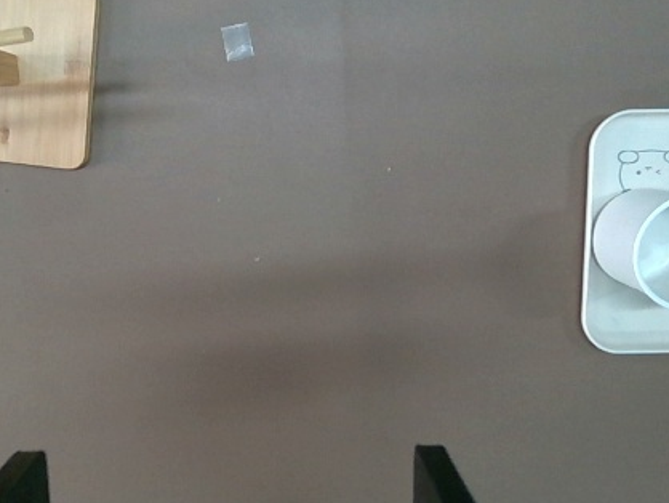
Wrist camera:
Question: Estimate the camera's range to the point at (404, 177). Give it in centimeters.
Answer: roughly 56.5 centimeters

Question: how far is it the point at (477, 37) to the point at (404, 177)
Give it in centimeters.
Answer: roughly 13.6 centimeters

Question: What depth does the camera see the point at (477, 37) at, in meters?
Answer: roughly 0.548 meters

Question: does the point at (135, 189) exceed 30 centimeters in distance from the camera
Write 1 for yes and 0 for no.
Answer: 1

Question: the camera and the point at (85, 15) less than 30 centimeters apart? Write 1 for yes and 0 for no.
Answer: 0

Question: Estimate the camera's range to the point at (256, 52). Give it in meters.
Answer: roughly 0.538 meters

